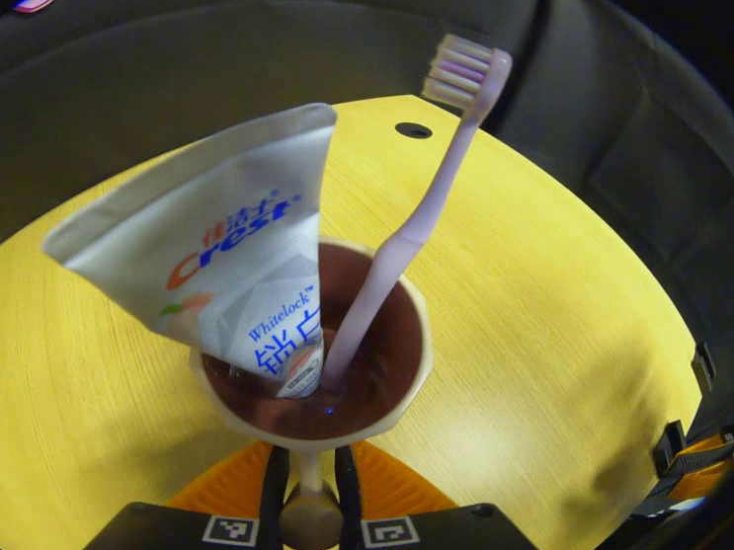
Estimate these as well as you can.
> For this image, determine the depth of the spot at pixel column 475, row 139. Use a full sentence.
The z-distance from the camera to the spot at pixel column 475, row 139 is 0.431 m.
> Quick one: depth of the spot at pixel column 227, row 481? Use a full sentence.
Looking through the camera, the spot at pixel column 227, row 481 is about 0.081 m away.
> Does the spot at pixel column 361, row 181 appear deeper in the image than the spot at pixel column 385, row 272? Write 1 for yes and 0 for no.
1
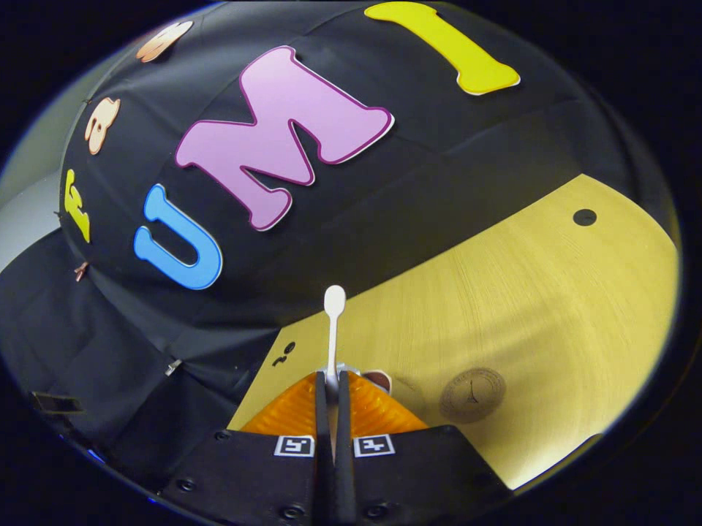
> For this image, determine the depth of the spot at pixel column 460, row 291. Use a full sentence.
The z-distance from the camera to the spot at pixel column 460, row 291 is 0.403 m.
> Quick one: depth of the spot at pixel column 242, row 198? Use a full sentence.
Looking through the camera, the spot at pixel column 242, row 198 is about 0.430 m away.
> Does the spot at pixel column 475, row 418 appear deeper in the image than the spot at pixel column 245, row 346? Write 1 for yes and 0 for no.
0
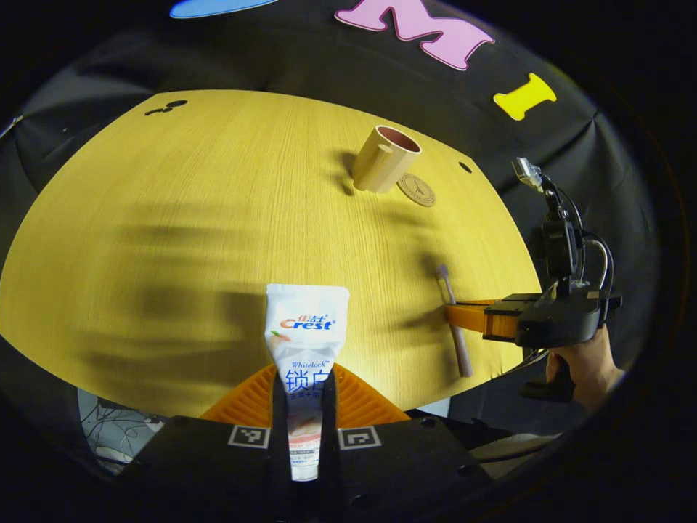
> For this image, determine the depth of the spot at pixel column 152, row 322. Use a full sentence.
The z-distance from the camera to the spot at pixel column 152, row 322 is 0.145 m.
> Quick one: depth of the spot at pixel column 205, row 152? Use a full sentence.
Looking through the camera, the spot at pixel column 205, row 152 is about 0.253 m away.
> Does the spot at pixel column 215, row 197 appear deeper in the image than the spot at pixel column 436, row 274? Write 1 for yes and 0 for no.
0
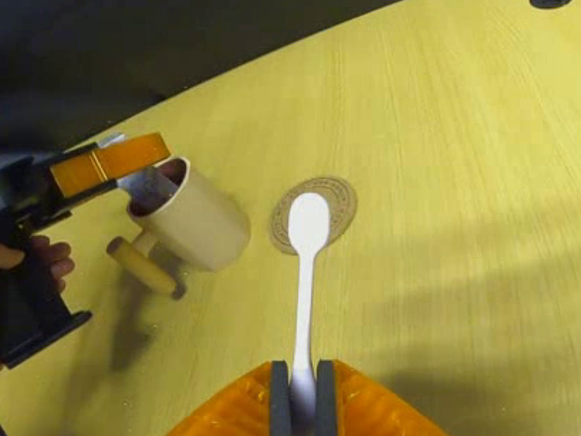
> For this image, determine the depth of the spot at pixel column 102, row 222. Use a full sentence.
The z-distance from the camera to the spot at pixel column 102, row 222 is 0.621 m.
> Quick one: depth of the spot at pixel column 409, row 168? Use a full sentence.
Looking through the camera, the spot at pixel column 409, row 168 is about 0.379 m away.
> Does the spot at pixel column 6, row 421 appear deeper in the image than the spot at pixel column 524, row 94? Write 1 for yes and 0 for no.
1
